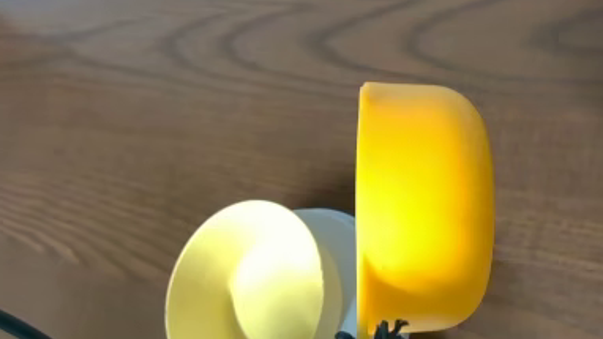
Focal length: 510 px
Q1. Which has the larger depth value, the bowl at 248,295 or the surface at 337,98? Answer in a sentence.
A1. I'd go with the surface at 337,98.

Q2. From where the camera is, is the surface at 68,191 the more distant one compared to the surface at 344,95?
A2. yes

Q3. The bowl at 248,295 from the surface at 344,193, distance in cm? Tell me briefly.
A3. Straight line: 10.7 cm.

Q4. Does the surface at 344,193 or the surface at 157,142 sit farther from the camera? Answer in a sentence.
A4. My answer is the surface at 157,142.

